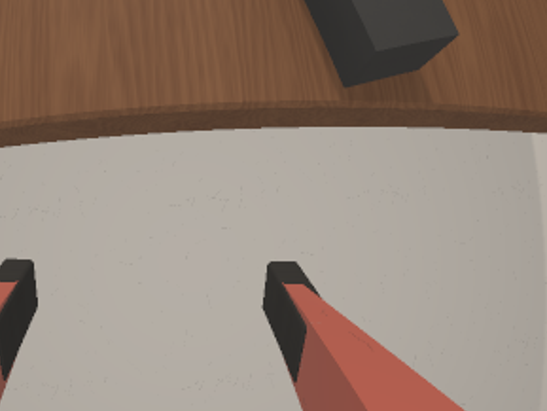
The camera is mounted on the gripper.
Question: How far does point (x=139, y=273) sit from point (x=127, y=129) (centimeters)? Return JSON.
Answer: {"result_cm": 60.1}

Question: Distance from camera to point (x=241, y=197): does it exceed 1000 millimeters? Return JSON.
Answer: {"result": false}

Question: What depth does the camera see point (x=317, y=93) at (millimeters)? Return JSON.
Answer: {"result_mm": 165}

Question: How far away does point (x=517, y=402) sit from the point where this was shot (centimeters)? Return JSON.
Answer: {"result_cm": 83.7}

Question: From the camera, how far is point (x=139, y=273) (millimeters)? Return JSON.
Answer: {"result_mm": 731}

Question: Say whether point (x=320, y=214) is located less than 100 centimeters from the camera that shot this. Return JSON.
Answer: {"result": true}

